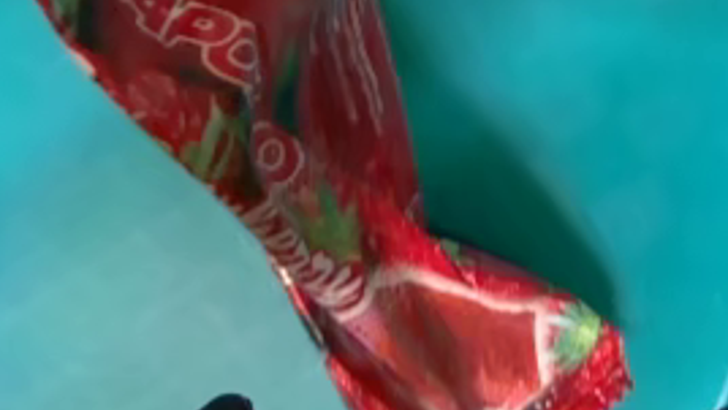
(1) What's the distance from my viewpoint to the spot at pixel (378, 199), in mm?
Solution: Close to 119 millimetres.
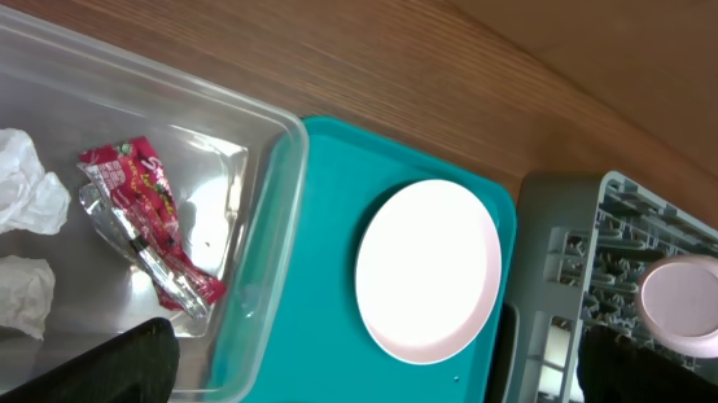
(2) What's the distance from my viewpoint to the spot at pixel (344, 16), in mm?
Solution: Close to 412 millimetres.
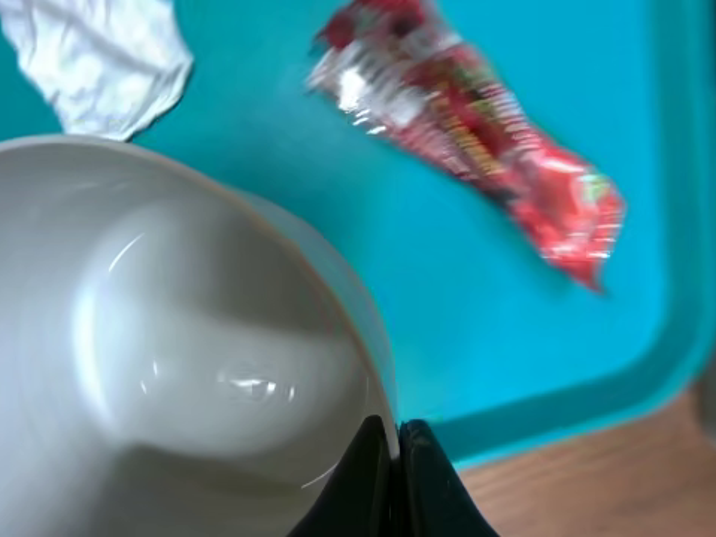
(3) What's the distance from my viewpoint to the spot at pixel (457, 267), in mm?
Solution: Close to 189 millimetres.
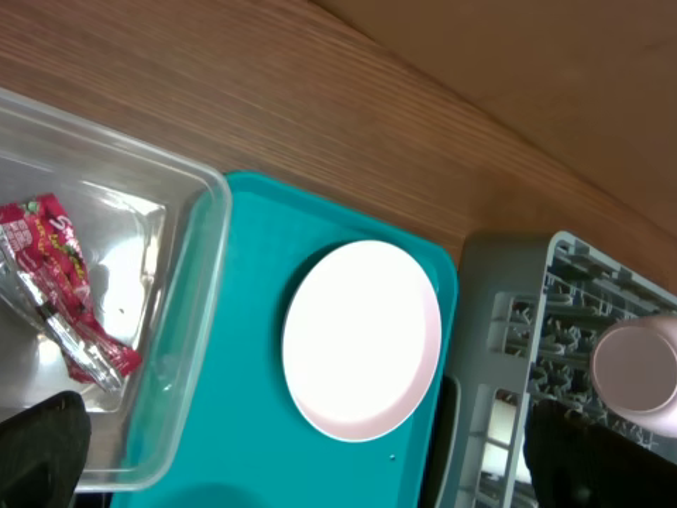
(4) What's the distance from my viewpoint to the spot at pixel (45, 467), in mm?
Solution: Close to 77 millimetres.
